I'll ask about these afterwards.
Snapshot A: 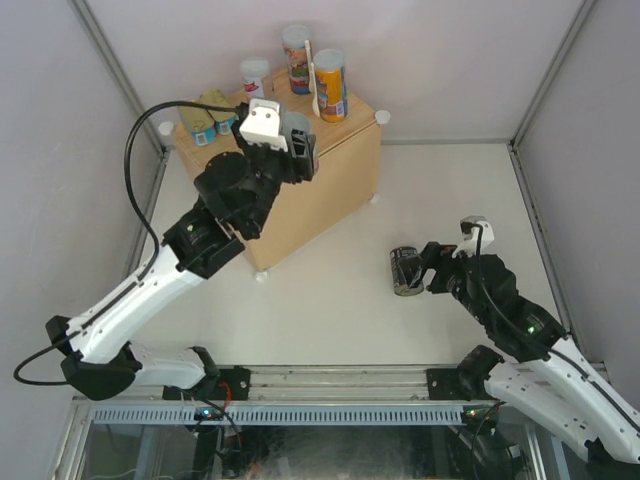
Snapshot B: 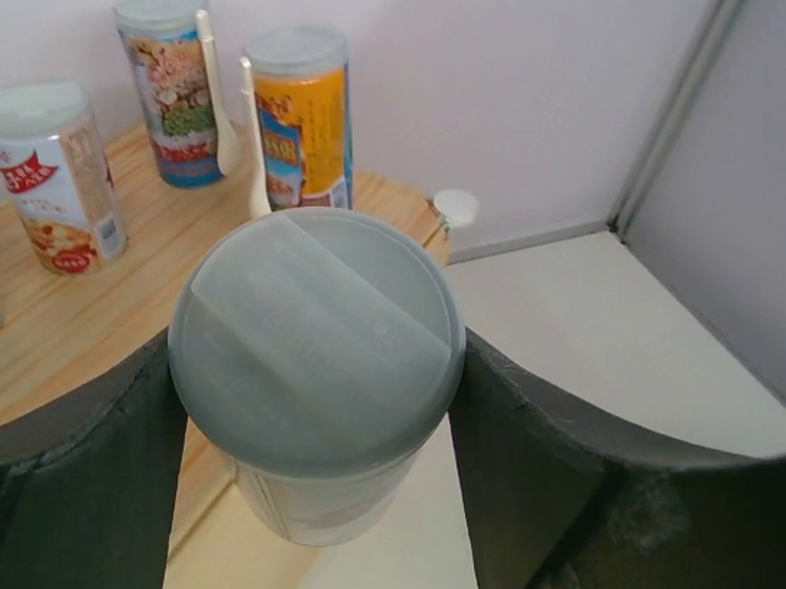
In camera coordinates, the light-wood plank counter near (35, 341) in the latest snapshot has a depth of 353 millimetres.
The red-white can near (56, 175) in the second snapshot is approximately 62 millimetres in width.
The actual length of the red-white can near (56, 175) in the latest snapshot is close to 129 millimetres.
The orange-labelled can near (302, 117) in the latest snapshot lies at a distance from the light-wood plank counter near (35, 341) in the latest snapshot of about 218 millimetres.
